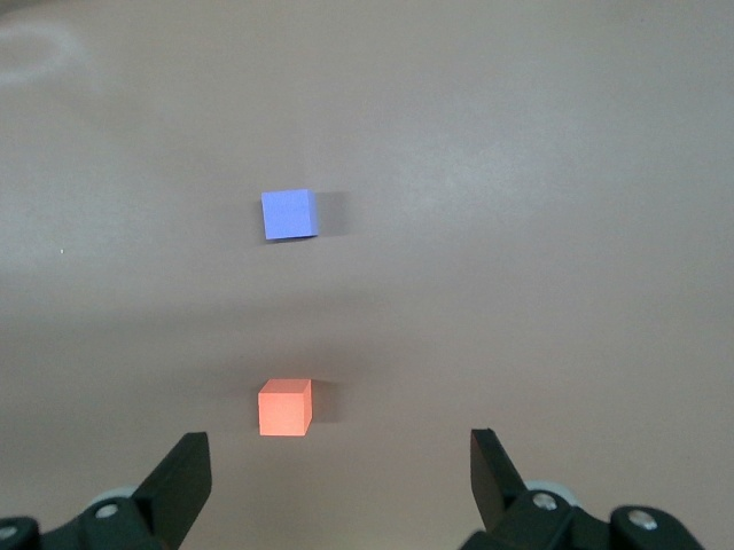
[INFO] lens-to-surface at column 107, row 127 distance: 62 cm
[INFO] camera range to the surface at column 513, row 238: 62 cm
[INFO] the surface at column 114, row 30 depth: 60 cm
